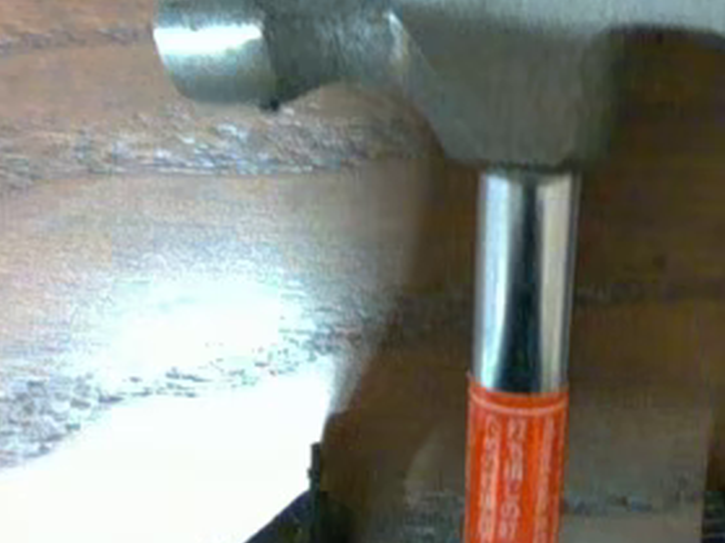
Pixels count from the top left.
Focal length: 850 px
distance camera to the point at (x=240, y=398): 9.8cm
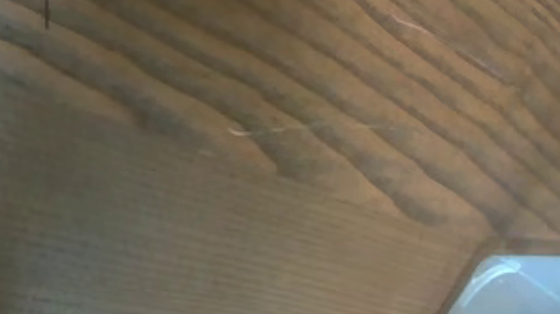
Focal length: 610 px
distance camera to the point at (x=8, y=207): 18.3cm
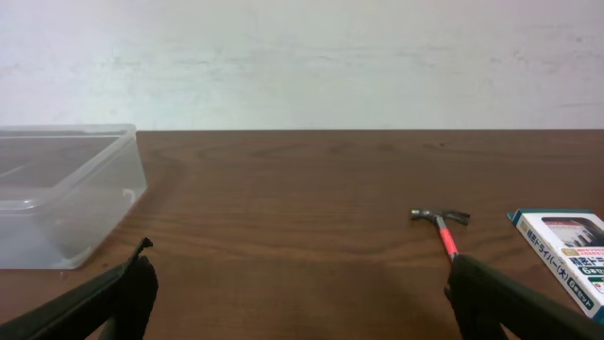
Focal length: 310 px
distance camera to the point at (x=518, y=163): 47.4cm
